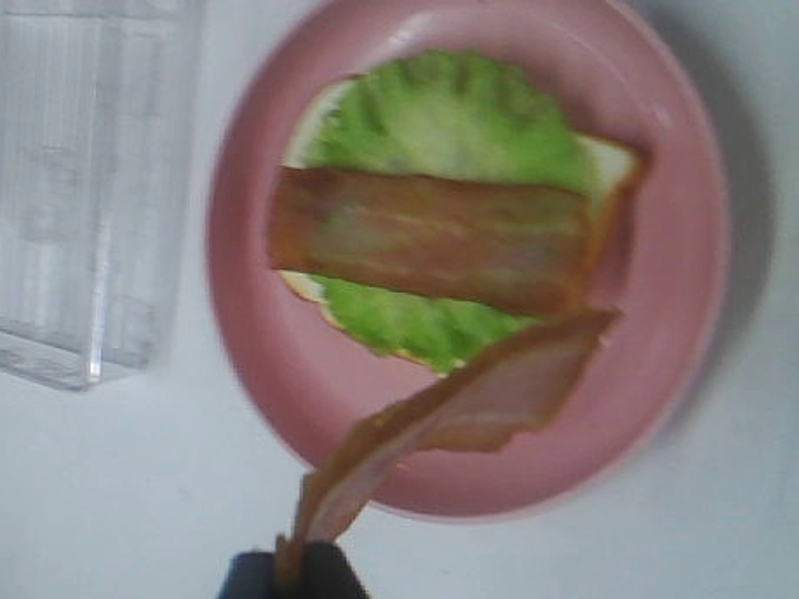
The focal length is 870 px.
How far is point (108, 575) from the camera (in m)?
0.471
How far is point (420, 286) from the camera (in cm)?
33.2
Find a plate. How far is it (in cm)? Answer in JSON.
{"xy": [590, 53], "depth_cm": 31.1}
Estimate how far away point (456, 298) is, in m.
0.324
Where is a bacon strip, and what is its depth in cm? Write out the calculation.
Pixel: (505, 248)
Opposite edges: (268, 227), (586, 255)
Apparent size = √((586 − 268)² + (255 − 227)²) = 319 px
Physical size ≈ 12.4 cm
Distance = focal length × physical size / apparent size = 870 × 12.4 / 319 = 33.8 cm
